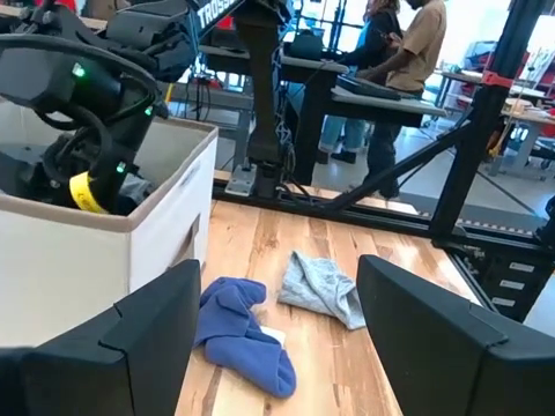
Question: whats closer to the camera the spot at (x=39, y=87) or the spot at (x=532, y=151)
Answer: From the camera's viewpoint, the closer of the spot at (x=39, y=87) and the spot at (x=532, y=151) is the spot at (x=39, y=87).

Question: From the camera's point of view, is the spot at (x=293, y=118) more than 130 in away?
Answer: no

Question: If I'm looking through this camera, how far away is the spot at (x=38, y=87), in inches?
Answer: The depth of the spot at (x=38, y=87) is 10.0 in.

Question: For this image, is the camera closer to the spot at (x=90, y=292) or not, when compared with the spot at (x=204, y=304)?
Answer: yes

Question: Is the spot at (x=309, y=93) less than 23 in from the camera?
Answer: no

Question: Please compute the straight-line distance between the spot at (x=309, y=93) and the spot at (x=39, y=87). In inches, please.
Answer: A straight line from the spot at (x=309, y=93) to the spot at (x=39, y=87) would be 42.9 in long.

